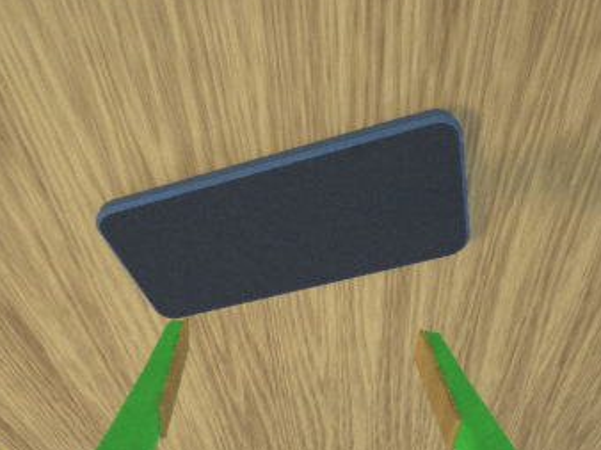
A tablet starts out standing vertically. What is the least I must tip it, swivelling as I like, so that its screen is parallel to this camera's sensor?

approx. 50°

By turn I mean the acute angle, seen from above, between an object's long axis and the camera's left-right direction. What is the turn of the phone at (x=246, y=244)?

approx. 15°

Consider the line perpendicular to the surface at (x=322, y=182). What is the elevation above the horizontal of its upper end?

approx. 90°

